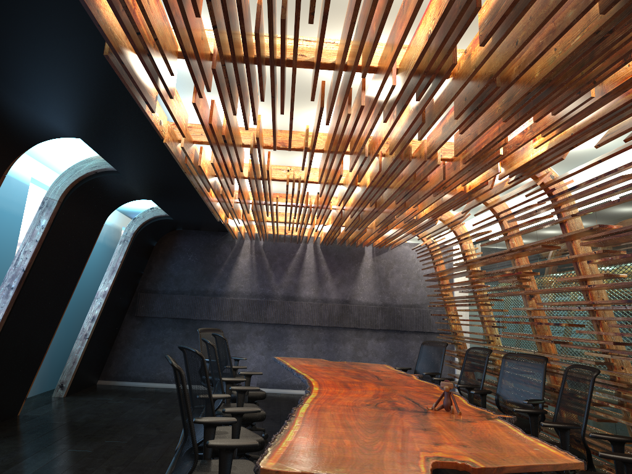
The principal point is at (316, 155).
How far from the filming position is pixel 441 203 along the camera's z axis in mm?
6714

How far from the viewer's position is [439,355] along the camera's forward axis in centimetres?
798

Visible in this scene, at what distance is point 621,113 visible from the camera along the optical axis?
11.8 ft

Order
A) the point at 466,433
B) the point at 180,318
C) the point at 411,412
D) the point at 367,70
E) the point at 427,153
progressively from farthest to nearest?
the point at 180,318 → the point at 427,153 → the point at 411,412 → the point at 466,433 → the point at 367,70

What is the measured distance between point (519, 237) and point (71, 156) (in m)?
6.32

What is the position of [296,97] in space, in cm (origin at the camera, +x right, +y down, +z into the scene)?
(-19, -57, 534)

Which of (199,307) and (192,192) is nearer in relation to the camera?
(192,192)

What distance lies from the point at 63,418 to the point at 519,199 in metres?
7.45

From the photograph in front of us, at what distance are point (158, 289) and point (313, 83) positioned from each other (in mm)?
8771

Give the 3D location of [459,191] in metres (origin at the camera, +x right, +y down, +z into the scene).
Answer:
(1.60, 0.39, 6.04)

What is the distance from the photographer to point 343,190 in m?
6.60

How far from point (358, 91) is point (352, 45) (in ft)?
2.15

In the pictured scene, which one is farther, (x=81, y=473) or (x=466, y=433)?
(x=81, y=473)

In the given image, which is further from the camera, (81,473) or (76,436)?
(76,436)

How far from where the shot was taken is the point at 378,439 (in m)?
3.29

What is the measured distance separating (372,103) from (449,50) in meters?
0.88

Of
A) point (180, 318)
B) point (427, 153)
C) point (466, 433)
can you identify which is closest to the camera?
point (466, 433)

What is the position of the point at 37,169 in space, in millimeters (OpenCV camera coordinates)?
(-4312, 211, 8375)

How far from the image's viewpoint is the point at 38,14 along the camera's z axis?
3022mm

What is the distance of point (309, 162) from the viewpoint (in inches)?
204

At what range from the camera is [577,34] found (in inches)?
109

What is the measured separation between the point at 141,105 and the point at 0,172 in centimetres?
207

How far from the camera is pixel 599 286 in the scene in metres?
4.63
